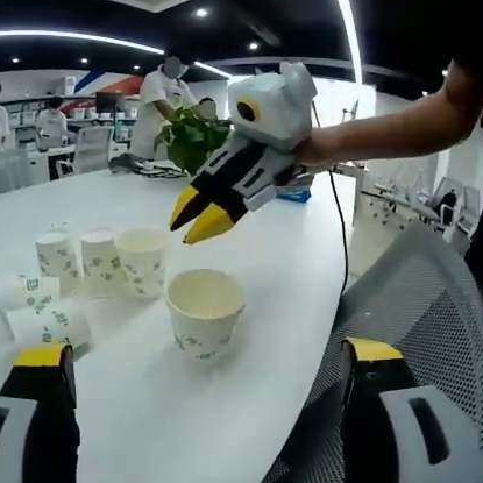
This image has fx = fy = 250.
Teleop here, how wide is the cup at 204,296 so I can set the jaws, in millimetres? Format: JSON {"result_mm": 56}
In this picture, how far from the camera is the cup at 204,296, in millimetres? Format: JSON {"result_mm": 237}
